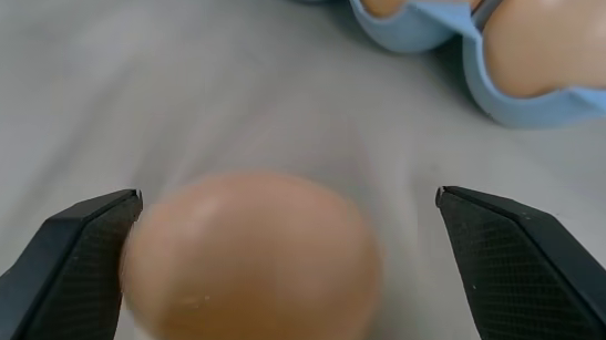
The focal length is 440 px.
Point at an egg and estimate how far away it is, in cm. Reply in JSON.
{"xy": [252, 270], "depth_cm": 7.5}
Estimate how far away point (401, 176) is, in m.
0.126
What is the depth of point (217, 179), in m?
0.088
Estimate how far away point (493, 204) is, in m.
0.081
